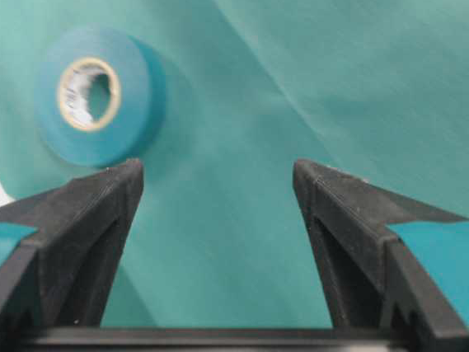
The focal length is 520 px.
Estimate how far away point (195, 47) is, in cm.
26.1
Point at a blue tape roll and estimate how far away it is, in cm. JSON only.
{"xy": [100, 146], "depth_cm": 25.1}
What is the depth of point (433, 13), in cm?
21.8
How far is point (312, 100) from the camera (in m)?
0.24
